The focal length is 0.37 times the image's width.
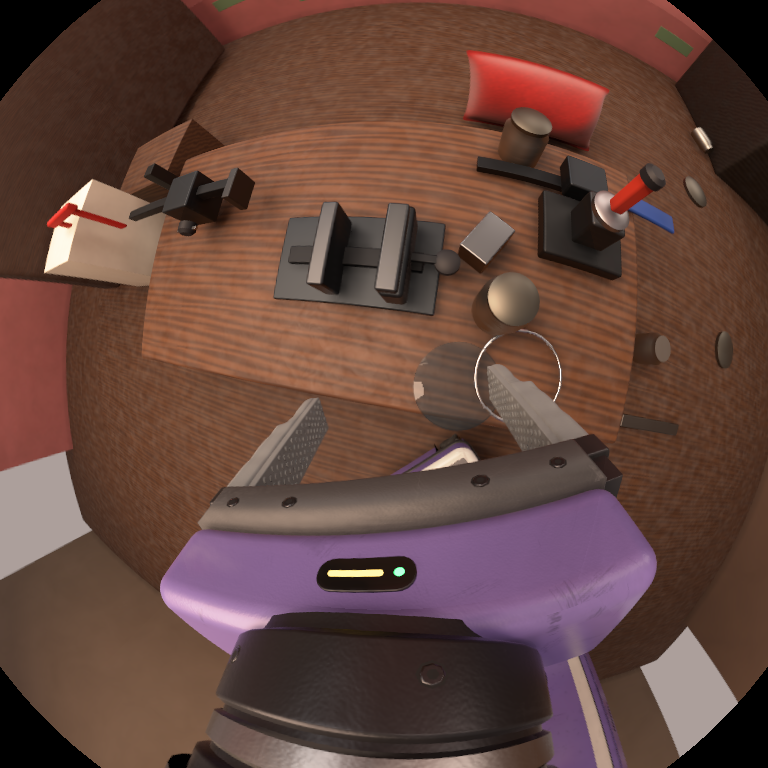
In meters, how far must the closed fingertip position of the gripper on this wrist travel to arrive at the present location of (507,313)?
0.25

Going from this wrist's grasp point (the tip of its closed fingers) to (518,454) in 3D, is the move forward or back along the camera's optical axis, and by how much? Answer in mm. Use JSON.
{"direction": "back", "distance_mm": 116}

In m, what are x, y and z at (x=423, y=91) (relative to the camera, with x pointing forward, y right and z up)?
(0.620, 0.137, 1.016)

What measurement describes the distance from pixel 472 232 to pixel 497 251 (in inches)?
2.04

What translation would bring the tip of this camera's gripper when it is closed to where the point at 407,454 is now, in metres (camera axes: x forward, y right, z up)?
(0.575, 0.050, -0.181)

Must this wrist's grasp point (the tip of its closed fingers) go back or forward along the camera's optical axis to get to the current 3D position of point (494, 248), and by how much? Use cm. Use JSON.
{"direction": "forward", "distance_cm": 22.7}

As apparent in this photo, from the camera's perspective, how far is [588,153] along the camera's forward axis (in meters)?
0.56

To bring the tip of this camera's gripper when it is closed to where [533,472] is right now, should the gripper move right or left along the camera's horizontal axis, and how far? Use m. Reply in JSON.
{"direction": "right", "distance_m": 0.023}

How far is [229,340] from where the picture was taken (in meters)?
0.57

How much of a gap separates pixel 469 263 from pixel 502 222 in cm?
9.8

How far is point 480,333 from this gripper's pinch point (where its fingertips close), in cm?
35.7

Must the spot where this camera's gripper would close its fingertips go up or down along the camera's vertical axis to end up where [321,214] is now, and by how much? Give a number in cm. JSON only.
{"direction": "up", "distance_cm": 28.7}

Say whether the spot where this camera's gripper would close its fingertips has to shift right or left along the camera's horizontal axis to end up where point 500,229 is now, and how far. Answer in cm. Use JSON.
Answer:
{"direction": "right", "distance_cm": 18.2}

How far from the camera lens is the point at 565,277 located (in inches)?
17.61

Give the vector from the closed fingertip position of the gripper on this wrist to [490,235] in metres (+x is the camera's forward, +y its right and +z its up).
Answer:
(0.225, 0.163, 0.256)

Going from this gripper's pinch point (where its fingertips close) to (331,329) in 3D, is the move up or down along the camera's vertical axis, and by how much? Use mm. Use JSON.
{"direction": "up", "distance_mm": 113}

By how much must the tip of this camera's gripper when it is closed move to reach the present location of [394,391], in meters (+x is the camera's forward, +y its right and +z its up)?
(0.340, 0.006, -0.004)

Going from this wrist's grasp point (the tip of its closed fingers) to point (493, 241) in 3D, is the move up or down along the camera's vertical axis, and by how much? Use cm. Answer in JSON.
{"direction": "up", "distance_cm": 24.5}

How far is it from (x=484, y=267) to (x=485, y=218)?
8.8 centimetres

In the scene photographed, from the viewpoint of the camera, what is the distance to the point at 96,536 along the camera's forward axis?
4.169ft
